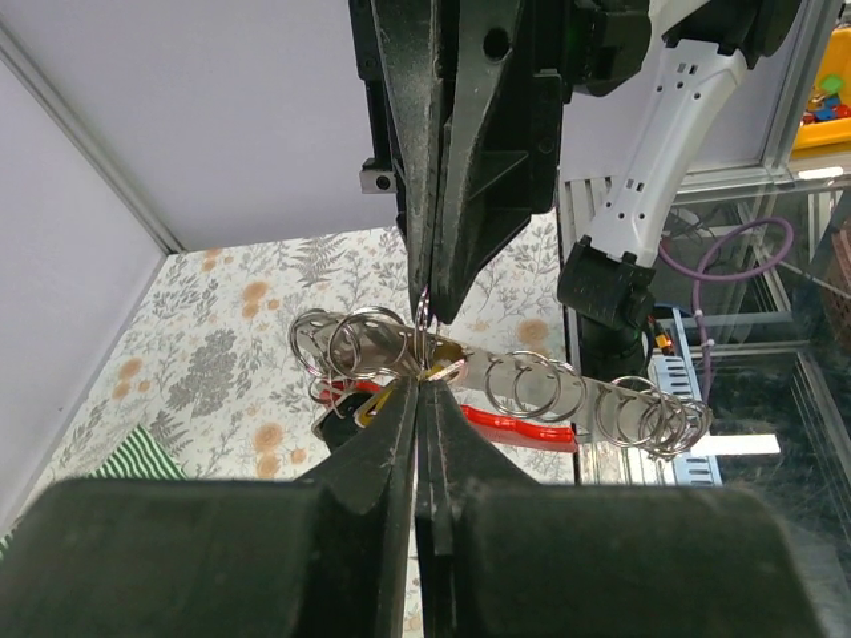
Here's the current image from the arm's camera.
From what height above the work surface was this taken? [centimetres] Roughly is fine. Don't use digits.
fifty-two centimetres

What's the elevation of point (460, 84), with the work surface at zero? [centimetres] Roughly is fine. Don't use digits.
forty-five centimetres

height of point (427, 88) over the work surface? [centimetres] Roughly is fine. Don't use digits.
forty-five centimetres

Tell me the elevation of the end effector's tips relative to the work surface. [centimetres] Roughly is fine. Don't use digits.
forty centimetres

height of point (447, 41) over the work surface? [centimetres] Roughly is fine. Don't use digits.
forty-six centimetres

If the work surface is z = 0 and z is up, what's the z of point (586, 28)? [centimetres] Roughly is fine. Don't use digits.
forty centimetres

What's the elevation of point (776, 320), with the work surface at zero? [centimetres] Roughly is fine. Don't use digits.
zero centimetres

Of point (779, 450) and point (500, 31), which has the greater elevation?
point (500, 31)

